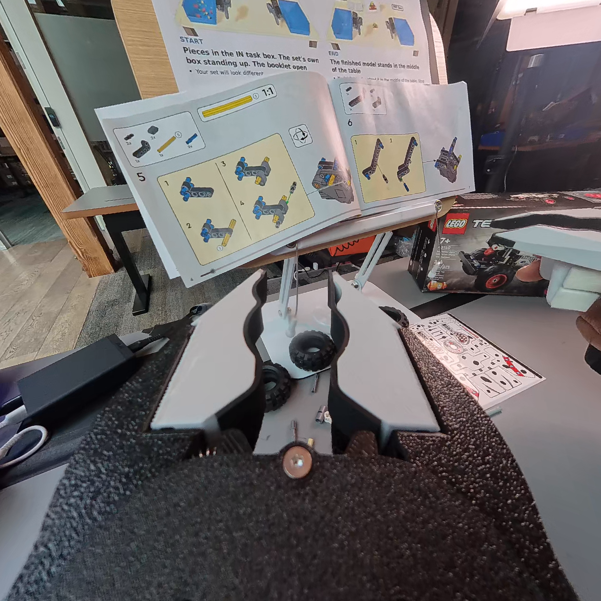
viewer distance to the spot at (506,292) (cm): 41.0
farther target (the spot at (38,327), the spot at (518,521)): spot at (38,327)
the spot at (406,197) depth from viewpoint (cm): 28.0
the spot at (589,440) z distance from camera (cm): 22.8
